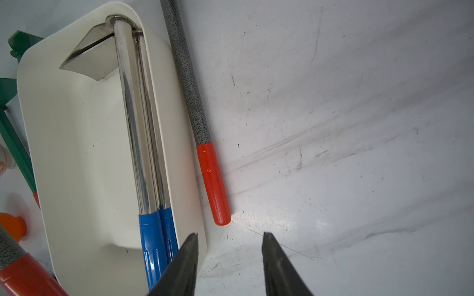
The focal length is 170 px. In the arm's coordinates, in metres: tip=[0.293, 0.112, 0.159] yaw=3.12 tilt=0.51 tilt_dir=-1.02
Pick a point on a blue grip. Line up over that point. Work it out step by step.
Blue grip: at (150, 221)
Going straight down, the gripper lands at: (262, 182)
Gap right in the picture ~ -0.133 m
Gap up in the picture ~ -0.043 m
Picture right, in the arm's axes = (cos(yaw), sin(yaw)) = (cos(3.12), sin(3.12)) = (-1.000, 0.022)
Picture up, in the arm's axes = (-sin(yaw), cos(yaw)) = (-0.022, -1.000)
Move = gap right * picture right + gap up * picture up = -0.133 * (-1.000, 0.022) + (-0.043) * (-0.022, -1.000) = (0.134, 0.040) m
Target = tip + move = (0.293, 0.112) + (0.134, 0.040) = (0.427, 0.152) m
Distance to move = sqrt(0.134**2 + 0.040**2) = 0.140 m
Lined up before the move (within 0.02 m)? 0.140 >= 0.02, so no
